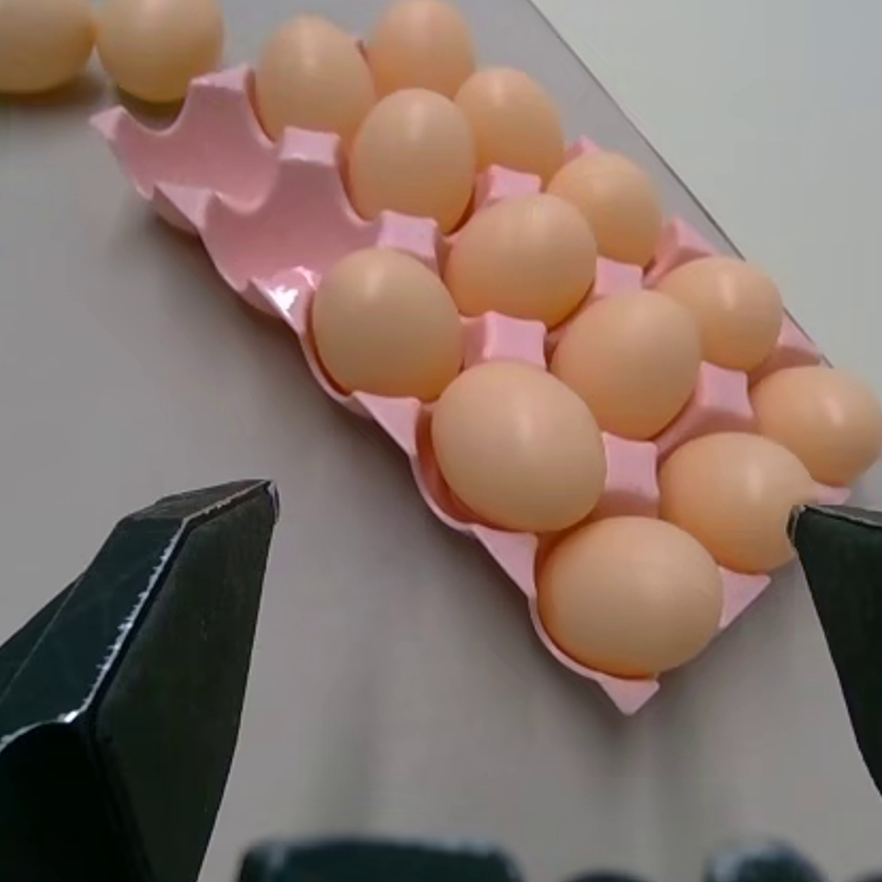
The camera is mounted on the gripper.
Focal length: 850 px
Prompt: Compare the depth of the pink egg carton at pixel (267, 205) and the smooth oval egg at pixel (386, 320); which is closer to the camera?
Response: the smooth oval egg

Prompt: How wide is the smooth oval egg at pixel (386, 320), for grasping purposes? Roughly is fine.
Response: approx. 38 millimetres

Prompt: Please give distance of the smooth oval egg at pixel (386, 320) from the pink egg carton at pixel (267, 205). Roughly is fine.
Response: approx. 69 millimetres

